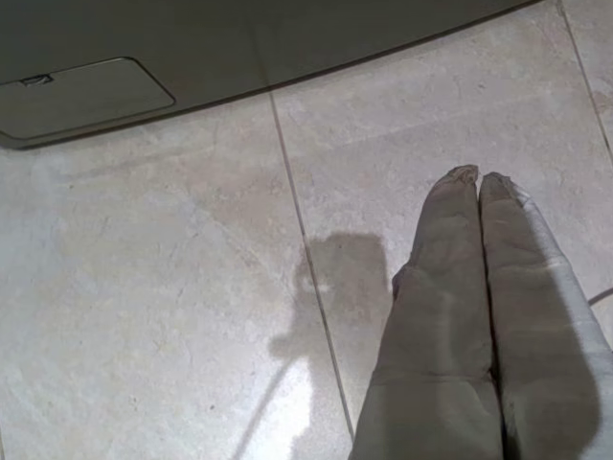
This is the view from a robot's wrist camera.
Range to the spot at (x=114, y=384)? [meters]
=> Close to 0.664 m.
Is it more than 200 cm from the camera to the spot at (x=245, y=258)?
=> No.
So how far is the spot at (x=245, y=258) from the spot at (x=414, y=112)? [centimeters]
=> My estimate is 23.2 cm.
